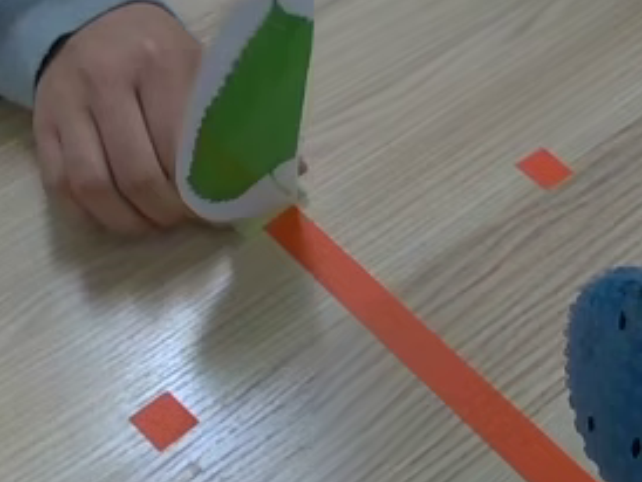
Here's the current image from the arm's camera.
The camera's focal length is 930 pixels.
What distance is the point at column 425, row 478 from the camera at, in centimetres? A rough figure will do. I'd estimate 35cm.
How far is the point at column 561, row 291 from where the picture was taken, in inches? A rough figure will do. Somewhere near 16in.
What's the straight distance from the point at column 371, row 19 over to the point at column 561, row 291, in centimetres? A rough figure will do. 19cm
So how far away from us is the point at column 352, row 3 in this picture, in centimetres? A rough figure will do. Depth: 52cm.
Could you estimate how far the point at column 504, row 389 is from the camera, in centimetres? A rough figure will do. It's about 38cm away.
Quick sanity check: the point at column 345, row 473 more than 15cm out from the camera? yes
